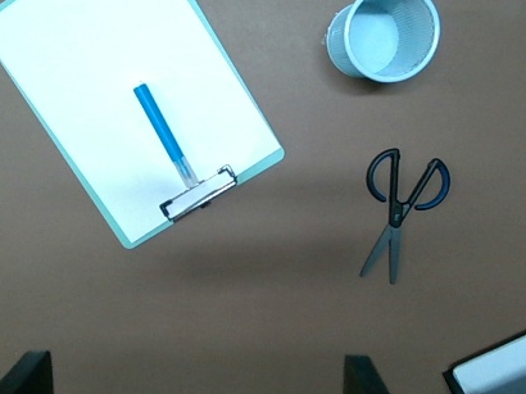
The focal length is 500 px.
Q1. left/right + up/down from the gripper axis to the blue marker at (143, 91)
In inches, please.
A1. left by 3.4 inches, up by 4.7 inches

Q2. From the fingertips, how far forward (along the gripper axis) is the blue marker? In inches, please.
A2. roughly 15.8 inches

